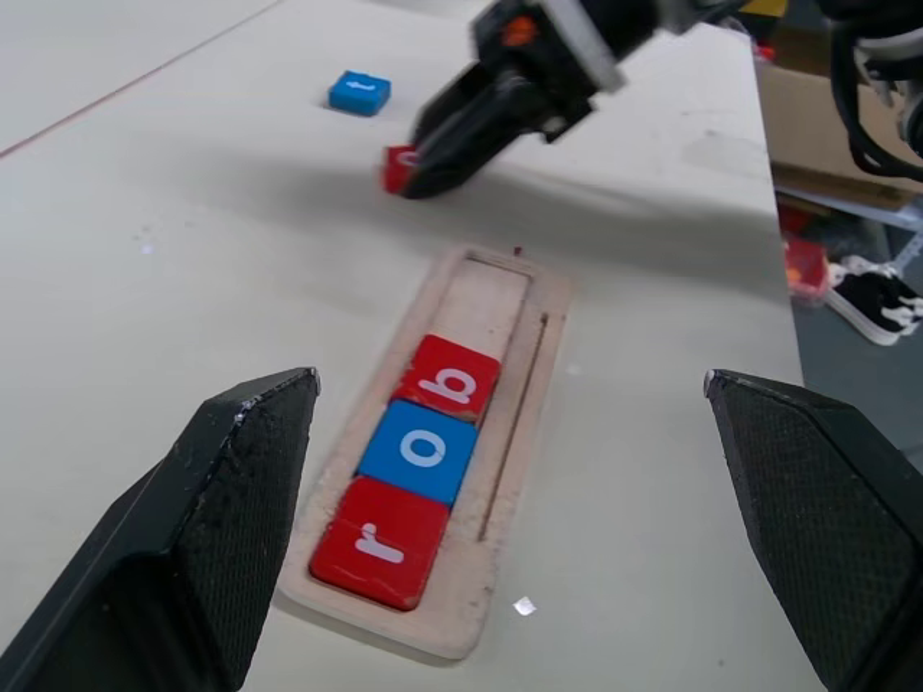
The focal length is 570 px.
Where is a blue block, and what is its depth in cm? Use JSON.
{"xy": [359, 94], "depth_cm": 33.2}
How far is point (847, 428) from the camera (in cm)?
7.2
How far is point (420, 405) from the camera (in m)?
0.19
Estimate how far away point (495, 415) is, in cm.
20.1
